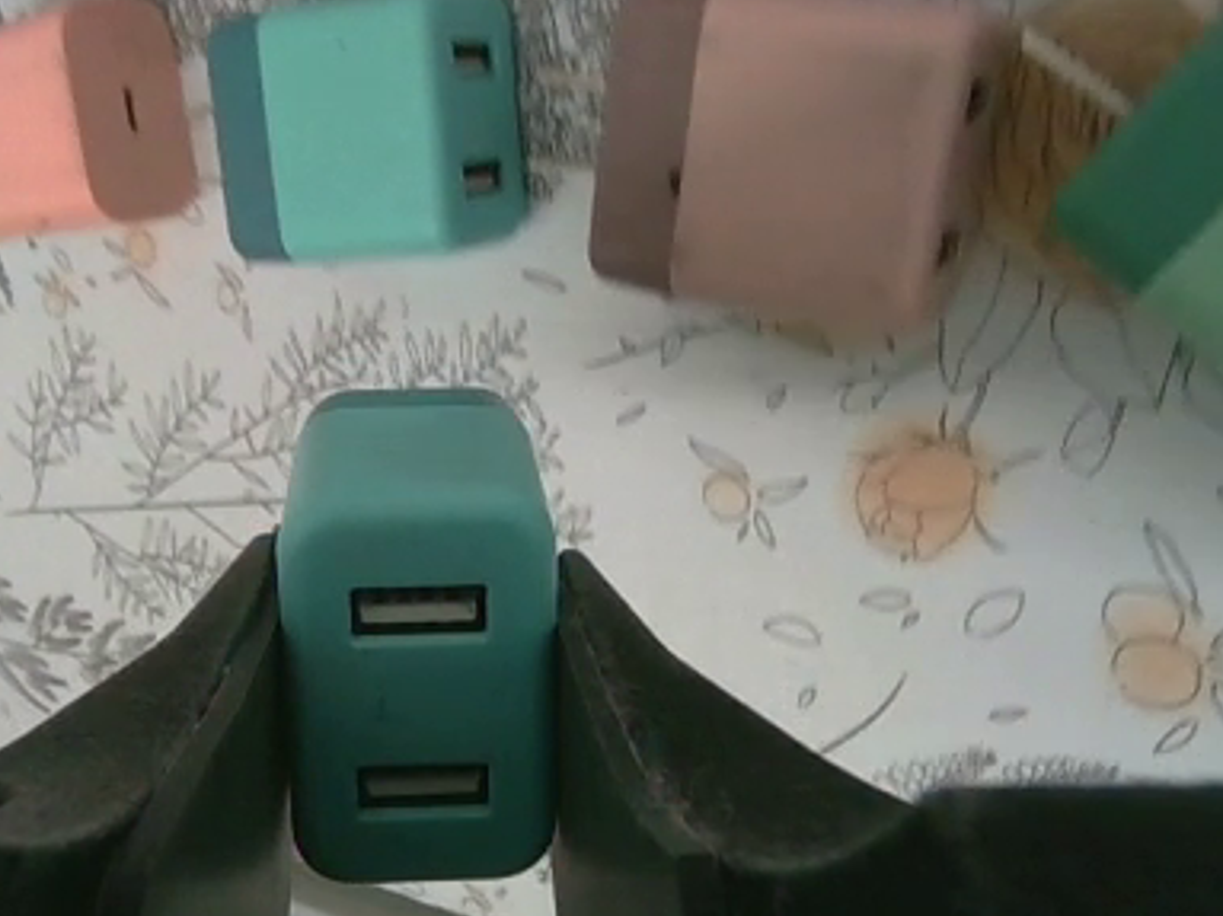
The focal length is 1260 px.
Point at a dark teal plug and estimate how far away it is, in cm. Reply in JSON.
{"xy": [419, 547], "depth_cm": 11.5}
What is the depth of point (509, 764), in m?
0.120
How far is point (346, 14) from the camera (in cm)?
18.9
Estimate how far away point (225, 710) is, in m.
0.096
